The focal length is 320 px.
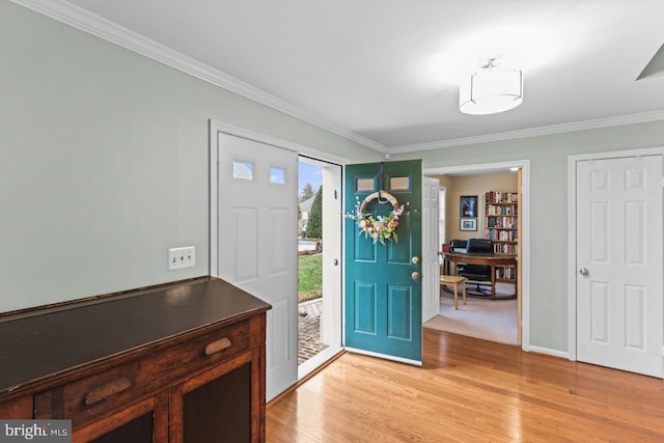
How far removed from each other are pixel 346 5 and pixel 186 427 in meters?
1.87

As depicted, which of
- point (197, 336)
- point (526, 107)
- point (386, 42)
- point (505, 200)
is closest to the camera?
point (197, 336)

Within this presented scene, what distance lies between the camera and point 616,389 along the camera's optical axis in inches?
105

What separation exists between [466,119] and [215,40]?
2.35 m

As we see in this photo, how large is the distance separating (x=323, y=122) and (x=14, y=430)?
9.04 feet

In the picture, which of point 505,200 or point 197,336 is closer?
point 197,336

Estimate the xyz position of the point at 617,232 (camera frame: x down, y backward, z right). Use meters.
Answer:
(0.11, -3.02, 2.68)

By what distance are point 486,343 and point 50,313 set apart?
12.6 feet

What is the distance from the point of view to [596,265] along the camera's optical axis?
3.12m

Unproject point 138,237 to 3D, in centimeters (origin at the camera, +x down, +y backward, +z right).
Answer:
(8, -171, -103)

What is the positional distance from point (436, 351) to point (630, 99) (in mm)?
2800

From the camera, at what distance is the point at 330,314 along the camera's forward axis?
355 centimetres

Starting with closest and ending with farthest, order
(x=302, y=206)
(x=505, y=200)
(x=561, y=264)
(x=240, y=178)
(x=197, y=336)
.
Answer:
1. (x=197, y=336)
2. (x=240, y=178)
3. (x=561, y=264)
4. (x=302, y=206)
5. (x=505, y=200)

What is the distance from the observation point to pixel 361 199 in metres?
3.35

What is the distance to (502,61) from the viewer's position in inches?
73.8

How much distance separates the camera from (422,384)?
8.99 feet

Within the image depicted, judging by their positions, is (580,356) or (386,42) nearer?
(386,42)

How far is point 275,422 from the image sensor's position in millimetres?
2221

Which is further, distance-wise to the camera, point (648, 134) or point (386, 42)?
point (648, 134)

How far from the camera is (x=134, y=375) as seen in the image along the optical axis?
1.10m

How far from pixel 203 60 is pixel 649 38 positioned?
2.42 metres

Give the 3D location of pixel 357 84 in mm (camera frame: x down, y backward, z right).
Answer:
(-964, -2271, 179)

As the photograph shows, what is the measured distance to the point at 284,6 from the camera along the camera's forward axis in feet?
4.71
